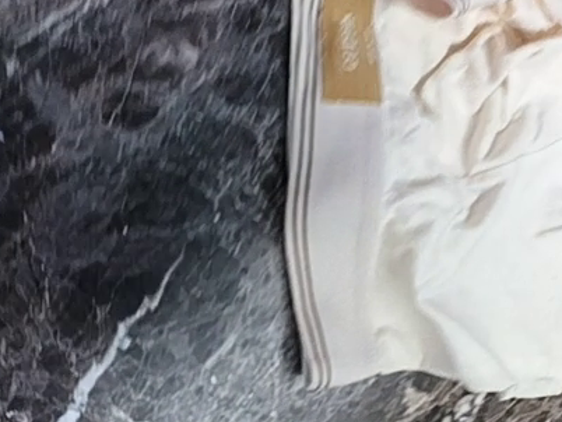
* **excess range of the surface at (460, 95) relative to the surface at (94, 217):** 5.5 centimetres
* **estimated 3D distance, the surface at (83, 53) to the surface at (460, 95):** 16.2 centimetres
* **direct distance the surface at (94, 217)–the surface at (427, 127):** 13.6 centimetres
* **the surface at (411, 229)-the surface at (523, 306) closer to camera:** The surface at (411, 229)
